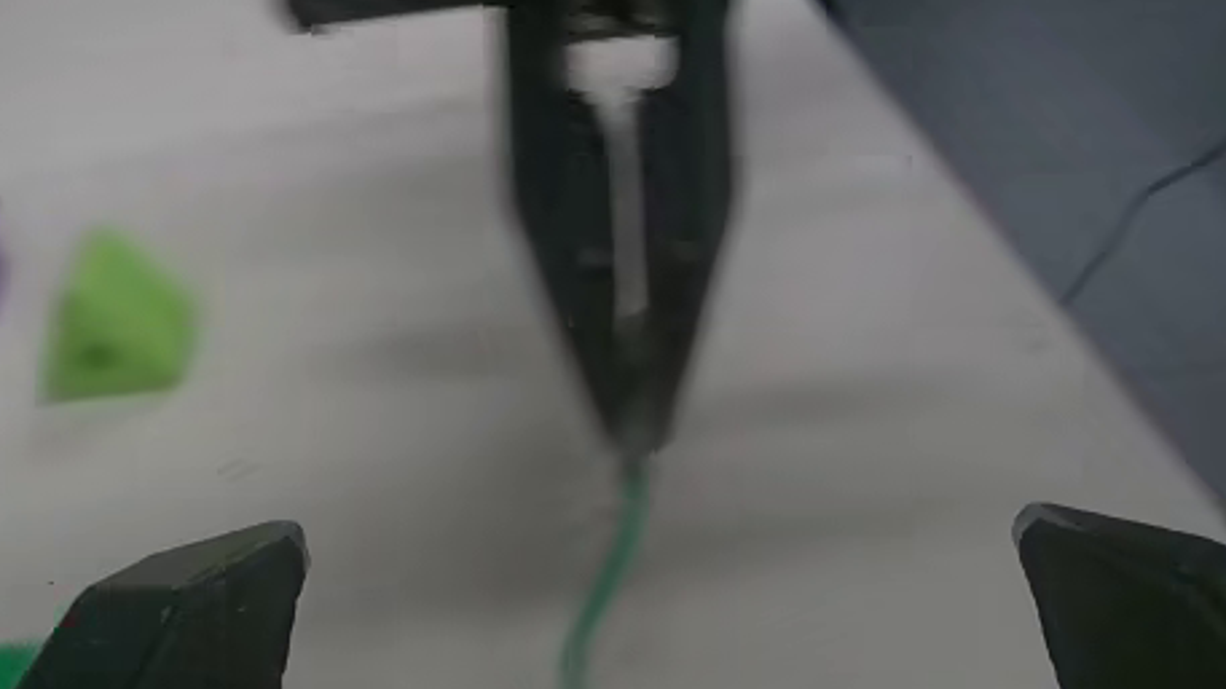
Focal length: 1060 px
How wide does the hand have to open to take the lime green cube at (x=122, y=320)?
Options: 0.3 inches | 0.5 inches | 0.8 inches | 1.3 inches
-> 1.3 inches
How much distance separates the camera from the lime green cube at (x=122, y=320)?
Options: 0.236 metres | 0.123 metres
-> 0.236 metres
